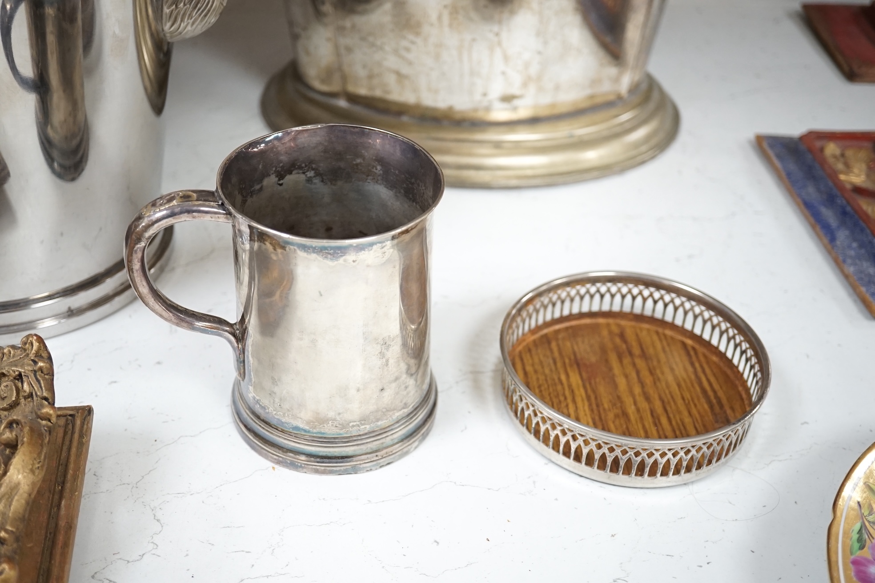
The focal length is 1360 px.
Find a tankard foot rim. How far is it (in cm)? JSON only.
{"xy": [339, 463], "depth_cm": 56.0}
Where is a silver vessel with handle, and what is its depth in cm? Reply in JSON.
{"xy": [319, 293], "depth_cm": 51.2}
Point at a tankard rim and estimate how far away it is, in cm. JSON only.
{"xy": [329, 240], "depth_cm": 49.5}
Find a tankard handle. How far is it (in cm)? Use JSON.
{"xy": [140, 269], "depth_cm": 53.4}
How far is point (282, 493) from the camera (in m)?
0.56
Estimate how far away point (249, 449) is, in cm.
57.9
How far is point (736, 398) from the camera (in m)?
0.61
